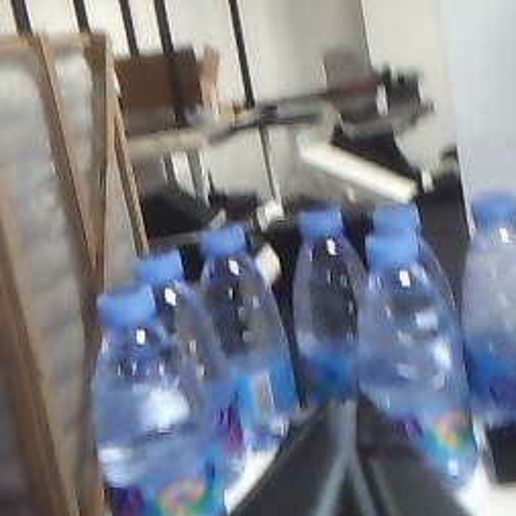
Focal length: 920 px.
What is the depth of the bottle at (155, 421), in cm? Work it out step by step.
Actual span ≈ 6.1 cm
Edges: (96, 433), (202, 413)
Span in the image = √((202 − 96)² + (433 − 413)²) = 108 px
Distance from the camera = focal length × actual span / span in the image = 920 × 6.1 / 108 = 52.0 cm
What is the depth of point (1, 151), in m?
1.89
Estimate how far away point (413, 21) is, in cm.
497.6
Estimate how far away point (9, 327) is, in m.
1.84
